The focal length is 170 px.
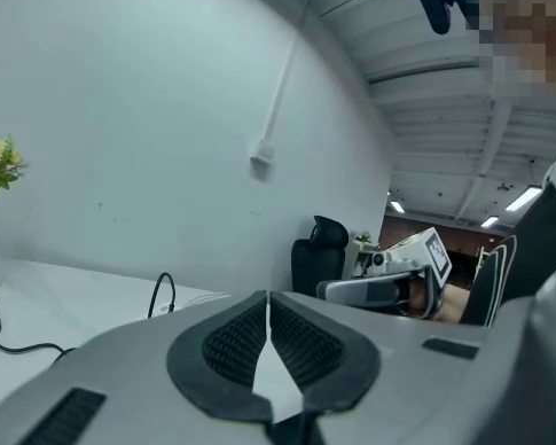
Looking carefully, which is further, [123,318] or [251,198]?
[251,198]

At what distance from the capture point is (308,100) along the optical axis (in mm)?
866

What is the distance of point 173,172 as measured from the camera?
20.71 inches

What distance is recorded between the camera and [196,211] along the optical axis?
1.998 ft

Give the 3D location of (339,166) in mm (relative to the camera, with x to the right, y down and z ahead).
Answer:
(453, -399, 1181)

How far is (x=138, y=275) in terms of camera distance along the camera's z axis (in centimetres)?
50.2

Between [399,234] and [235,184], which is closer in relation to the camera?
[235,184]

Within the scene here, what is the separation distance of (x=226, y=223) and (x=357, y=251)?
44.56 inches

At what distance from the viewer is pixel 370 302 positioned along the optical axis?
0.147 metres

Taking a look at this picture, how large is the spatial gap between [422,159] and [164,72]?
3516 mm

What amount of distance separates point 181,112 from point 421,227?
655.8 centimetres

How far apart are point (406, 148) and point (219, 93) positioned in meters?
2.941

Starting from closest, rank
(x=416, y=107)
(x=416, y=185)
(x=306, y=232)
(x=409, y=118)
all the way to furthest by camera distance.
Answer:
(x=306, y=232), (x=416, y=107), (x=409, y=118), (x=416, y=185)

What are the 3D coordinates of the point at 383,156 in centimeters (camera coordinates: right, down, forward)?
(125.6, -75.7, 178.6)

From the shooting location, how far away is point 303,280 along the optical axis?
2.871ft

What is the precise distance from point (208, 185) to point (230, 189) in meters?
0.099

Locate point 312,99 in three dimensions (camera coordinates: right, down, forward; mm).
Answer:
(215, -735, 881)

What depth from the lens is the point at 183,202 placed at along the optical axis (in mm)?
572

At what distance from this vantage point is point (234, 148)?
0.651 m

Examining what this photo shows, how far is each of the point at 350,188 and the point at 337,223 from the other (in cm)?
44.6

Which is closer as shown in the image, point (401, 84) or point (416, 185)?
point (401, 84)

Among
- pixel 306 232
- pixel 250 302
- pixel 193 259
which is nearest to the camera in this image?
pixel 250 302

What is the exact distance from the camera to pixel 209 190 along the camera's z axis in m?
0.625
